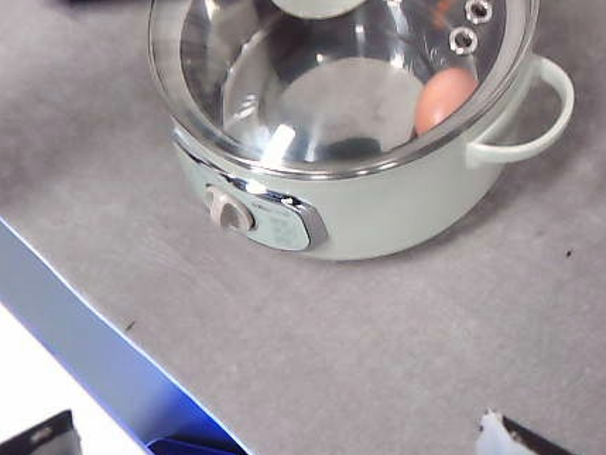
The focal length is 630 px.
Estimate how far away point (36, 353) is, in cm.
50.9
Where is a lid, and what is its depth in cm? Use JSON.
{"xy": [303, 71], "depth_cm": 51.7}
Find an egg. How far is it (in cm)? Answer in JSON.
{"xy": [449, 86], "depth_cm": 41.3}
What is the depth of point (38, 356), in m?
0.51
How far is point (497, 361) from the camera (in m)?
0.44
